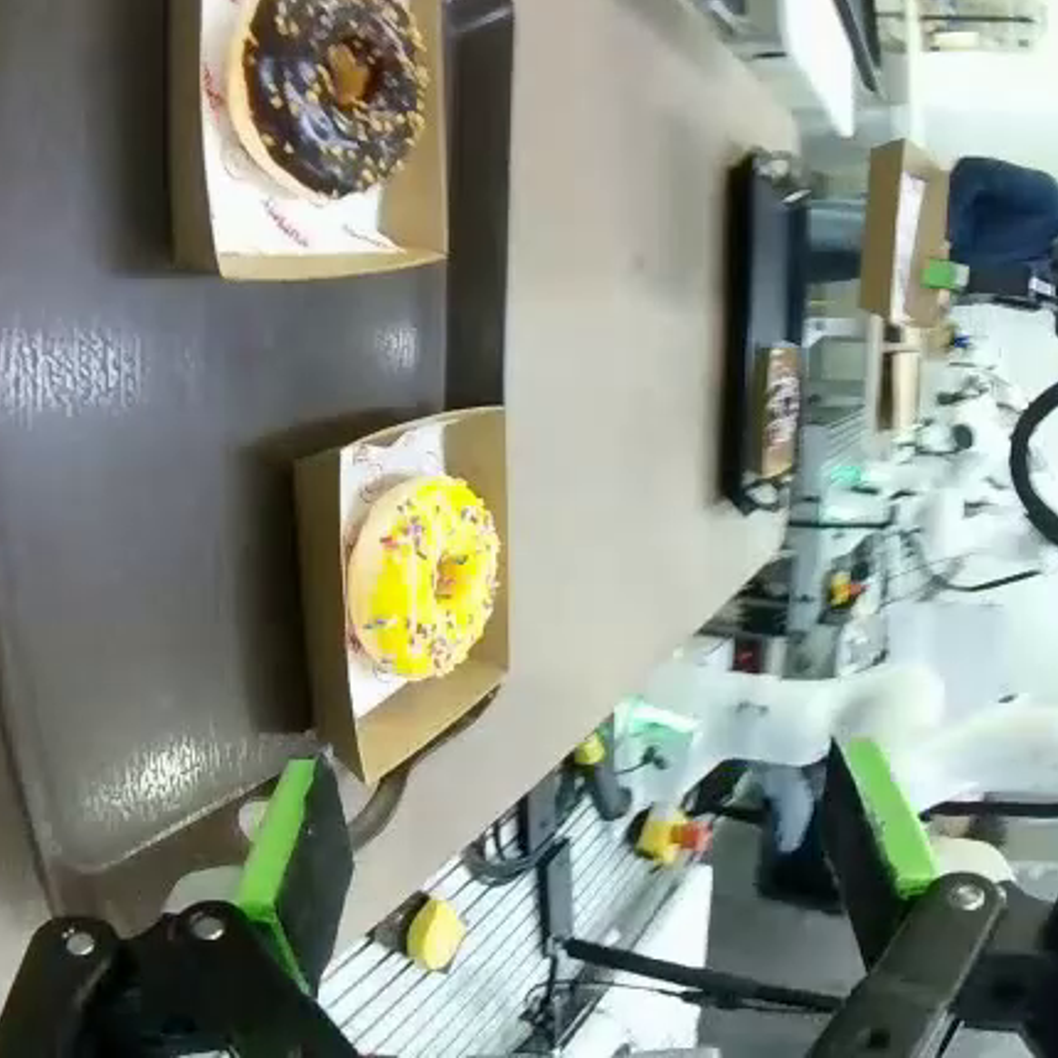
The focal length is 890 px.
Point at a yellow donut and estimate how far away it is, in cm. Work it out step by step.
Location: (425, 553)
Endpoints: (422, 479), (422, 676)
Span in the image = 676 − 479 = 197 px
Physical span ≈ 8.8 cm
Depth = focal length × physical span ÷ span in the image = 890 × 8.8 ÷ 197 = 39.8 cm
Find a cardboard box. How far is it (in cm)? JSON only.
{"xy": [906, 183], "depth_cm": 63.4}
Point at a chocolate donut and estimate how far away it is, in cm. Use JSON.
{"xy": [326, 94], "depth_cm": 29.1}
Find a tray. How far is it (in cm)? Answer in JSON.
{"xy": [146, 398], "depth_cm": 27.2}
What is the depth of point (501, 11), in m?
0.407
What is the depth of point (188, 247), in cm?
26.1
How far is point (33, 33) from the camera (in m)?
0.206
